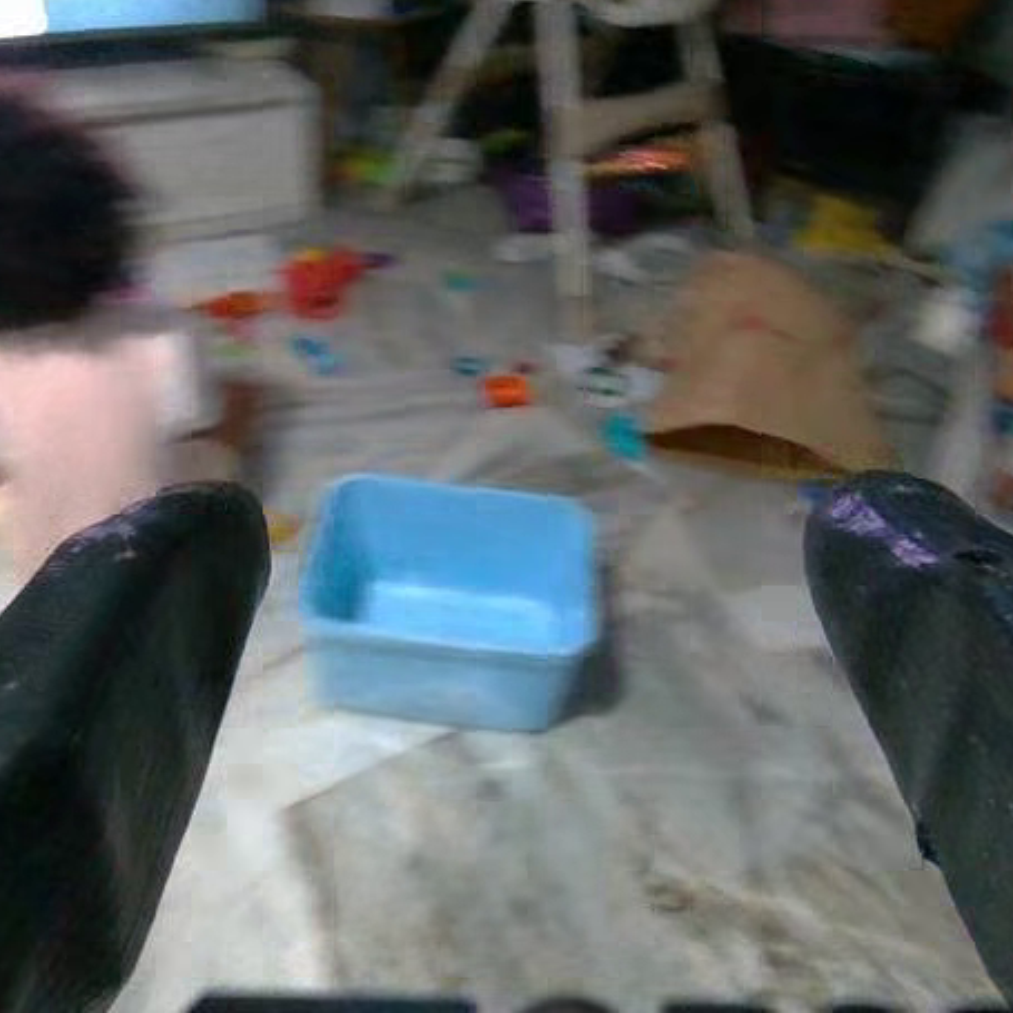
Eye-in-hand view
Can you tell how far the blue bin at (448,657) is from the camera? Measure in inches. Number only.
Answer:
35.9
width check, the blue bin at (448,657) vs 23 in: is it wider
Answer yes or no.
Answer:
no
